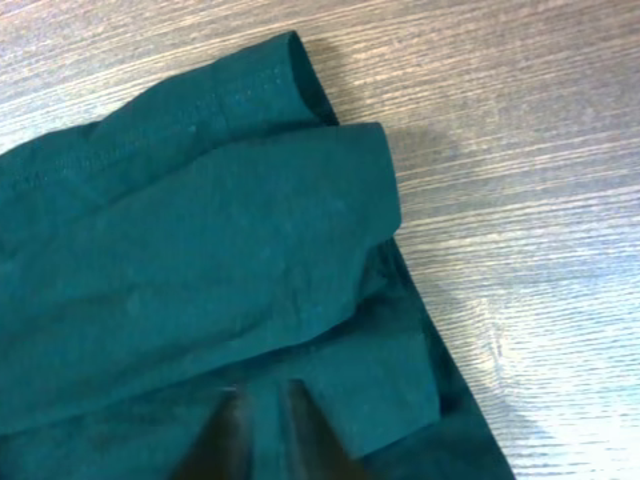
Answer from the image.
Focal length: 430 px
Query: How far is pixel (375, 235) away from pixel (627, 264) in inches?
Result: 4.9
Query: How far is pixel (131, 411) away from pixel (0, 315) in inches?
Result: 3.6
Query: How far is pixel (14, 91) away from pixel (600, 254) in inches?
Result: 14.3
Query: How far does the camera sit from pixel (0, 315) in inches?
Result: 8.9
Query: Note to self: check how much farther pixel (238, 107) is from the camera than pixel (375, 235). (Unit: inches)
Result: 1.2
